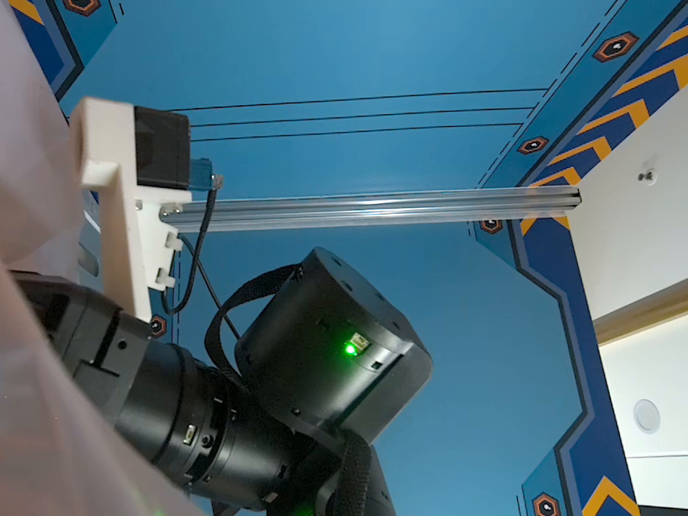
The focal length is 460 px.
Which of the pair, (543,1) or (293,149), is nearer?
(543,1)

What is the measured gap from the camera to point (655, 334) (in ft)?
7.635

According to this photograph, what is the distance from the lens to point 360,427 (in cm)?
20.6

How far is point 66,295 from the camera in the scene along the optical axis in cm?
11.7

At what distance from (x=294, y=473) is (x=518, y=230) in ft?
2.986

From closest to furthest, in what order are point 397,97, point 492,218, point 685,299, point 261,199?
point 397,97 → point 261,199 → point 492,218 → point 685,299

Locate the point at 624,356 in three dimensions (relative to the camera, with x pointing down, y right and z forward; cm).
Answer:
(44.7, 123.8, 247.8)

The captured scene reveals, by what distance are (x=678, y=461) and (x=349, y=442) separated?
2.489 m

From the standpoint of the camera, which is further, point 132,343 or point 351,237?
point 351,237

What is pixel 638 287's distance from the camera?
95.11 inches

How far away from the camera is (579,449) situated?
2.927ft

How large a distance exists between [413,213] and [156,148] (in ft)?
2.754

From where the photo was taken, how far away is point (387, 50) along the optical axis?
2.187ft

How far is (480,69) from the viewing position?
2.388 ft

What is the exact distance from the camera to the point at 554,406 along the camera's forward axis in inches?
35.97

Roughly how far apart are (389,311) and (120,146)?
12.7 cm

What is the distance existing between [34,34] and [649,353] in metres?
2.551

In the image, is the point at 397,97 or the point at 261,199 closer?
the point at 397,97

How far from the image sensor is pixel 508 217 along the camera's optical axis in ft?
3.412

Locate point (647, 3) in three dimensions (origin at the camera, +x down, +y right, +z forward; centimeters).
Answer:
(-27.3, 34.0, 68.0)

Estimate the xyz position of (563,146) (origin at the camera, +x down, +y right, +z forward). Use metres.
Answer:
(-0.170, 0.354, 0.924)

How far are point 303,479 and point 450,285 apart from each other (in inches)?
31.27

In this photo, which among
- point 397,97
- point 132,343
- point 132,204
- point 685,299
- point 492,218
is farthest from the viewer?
point 685,299
